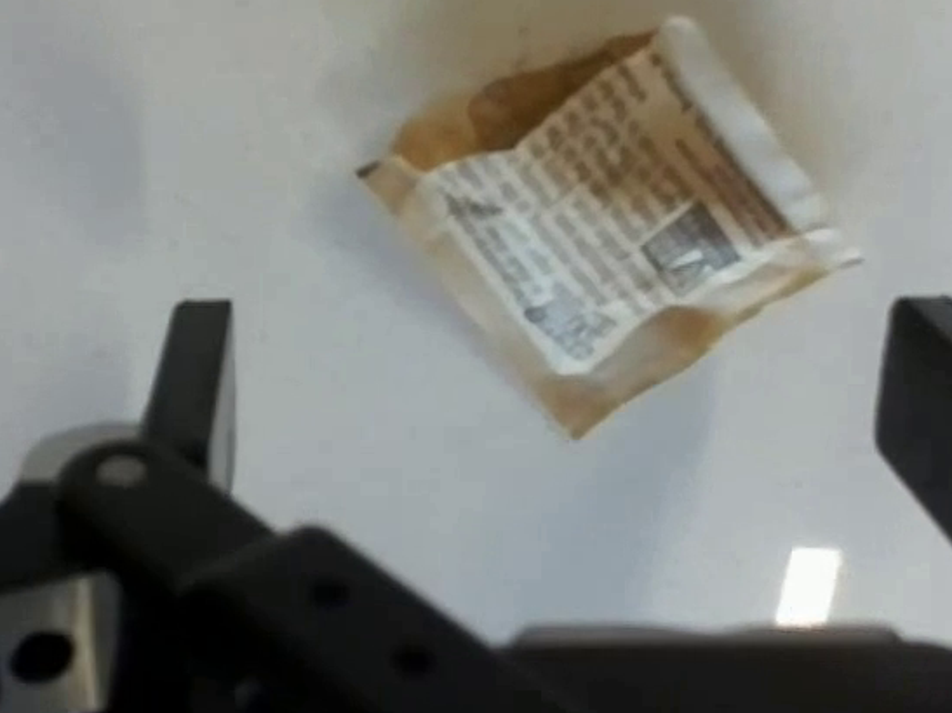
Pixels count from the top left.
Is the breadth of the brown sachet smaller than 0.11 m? Yes
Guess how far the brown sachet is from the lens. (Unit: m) 0.168 m
